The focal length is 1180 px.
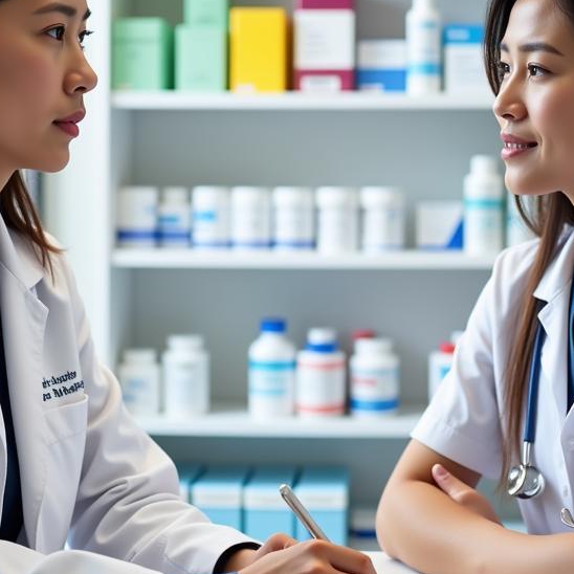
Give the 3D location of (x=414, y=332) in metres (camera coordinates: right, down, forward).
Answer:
(0.30, 0.11, 2.78)

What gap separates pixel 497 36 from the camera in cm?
162

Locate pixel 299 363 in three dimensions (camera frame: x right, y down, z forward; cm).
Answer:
(3, 17, 260)

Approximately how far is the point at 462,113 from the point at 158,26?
2.37ft

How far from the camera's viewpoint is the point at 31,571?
102 centimetres

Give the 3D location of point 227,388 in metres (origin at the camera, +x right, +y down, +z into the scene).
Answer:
(-0.14, 0.24, 2.82)

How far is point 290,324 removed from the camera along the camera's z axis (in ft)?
9.19

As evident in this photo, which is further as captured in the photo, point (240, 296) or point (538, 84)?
point (240, 296)

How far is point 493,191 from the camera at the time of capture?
2523mm

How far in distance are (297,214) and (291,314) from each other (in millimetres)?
327

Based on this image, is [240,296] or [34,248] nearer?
[34,248]

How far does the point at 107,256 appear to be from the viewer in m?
2.58

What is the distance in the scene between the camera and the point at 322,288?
2793 mm

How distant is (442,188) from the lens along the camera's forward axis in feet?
8.99

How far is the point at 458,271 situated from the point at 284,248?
0.45 meters

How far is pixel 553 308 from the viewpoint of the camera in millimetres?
1467

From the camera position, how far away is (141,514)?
1394mm

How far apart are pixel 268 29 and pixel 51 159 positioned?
125cm

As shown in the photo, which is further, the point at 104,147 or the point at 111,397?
the point at 104,147

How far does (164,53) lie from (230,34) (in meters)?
0.16

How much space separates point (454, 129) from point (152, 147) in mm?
716
